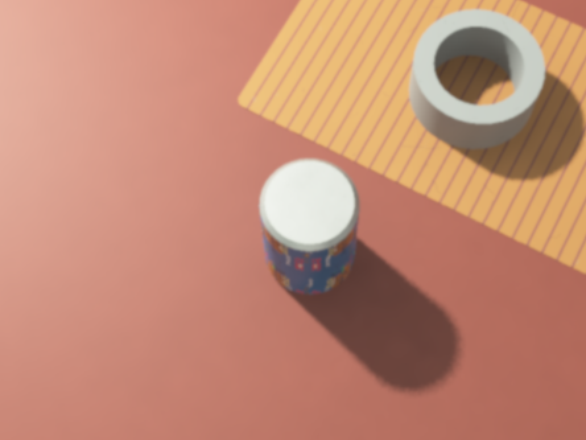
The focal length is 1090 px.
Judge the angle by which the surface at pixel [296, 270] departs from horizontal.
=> Approx. 90°.
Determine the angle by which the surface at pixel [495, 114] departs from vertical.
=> Approx. 89°.
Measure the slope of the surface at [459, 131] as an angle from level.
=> Approx. 90°.
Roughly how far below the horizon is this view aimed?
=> Approx. 68°.
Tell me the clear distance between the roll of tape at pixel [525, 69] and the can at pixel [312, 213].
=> Approx. 114 millimetres.
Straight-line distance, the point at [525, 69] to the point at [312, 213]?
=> Approx. 245 millimetres.
